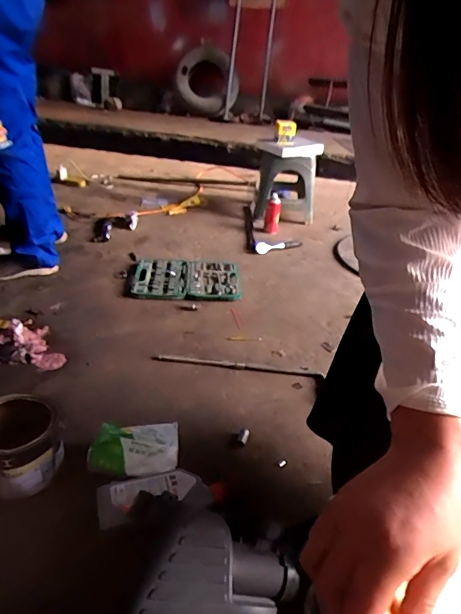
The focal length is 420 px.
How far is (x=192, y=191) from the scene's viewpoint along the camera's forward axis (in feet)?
7.79

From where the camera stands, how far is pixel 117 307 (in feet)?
4.70

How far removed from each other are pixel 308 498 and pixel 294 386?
33.5 centimetres

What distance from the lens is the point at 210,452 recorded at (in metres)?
0.94

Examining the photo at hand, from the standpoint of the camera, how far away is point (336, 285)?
1.65 meters

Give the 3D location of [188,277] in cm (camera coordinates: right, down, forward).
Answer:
(-15.4, -10.7, 156.3)

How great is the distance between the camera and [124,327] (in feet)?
4.42

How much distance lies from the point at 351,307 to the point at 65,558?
1136 mm

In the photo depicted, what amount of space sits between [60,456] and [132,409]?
0.18 m

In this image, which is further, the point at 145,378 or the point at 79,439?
the point at 145,378

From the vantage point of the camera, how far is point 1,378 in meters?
1.13

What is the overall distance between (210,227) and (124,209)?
459 millimetres

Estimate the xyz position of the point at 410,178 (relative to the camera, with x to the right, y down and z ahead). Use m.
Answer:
(0.136, -0.097, 0.322)

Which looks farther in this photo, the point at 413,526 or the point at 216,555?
the point at 216,555

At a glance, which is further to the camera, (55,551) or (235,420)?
(235,420)

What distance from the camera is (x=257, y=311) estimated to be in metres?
1.47

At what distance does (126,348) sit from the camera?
125.4 cm

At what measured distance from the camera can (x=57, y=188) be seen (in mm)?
2295

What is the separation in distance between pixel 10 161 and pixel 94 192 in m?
0.81

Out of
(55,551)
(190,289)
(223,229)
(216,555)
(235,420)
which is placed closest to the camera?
(216,555)

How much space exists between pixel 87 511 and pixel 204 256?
1.10m

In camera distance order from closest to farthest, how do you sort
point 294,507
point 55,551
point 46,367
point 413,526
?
point 413,526 → point 55,551 → point 294,507 → point 46,367

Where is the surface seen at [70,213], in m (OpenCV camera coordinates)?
(-0.780, -0.455, 2.067)
